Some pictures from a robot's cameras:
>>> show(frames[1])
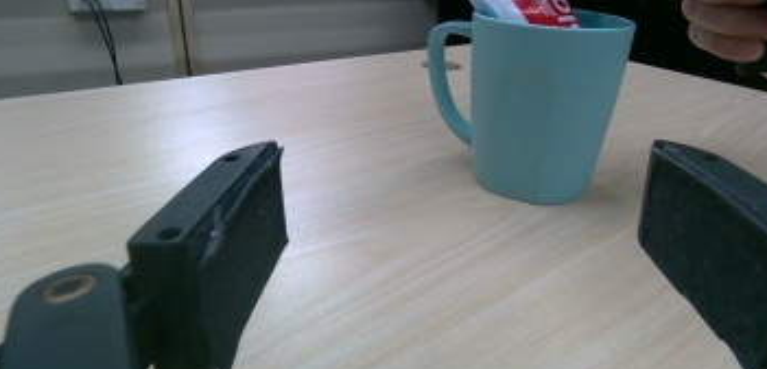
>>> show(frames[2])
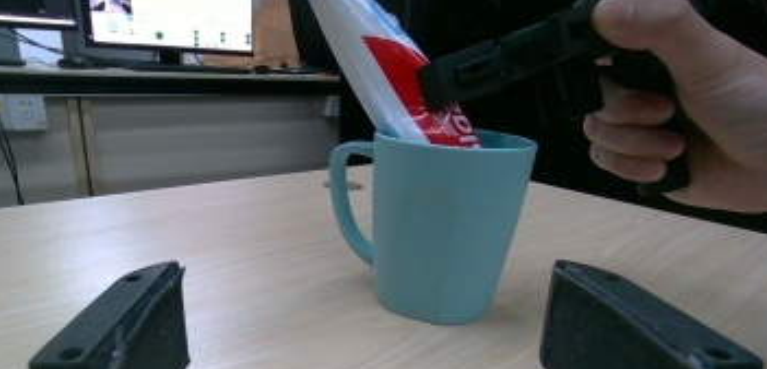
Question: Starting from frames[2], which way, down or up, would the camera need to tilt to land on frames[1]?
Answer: down

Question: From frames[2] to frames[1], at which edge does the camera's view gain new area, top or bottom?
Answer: bottom

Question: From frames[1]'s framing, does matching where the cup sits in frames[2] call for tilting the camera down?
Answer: no

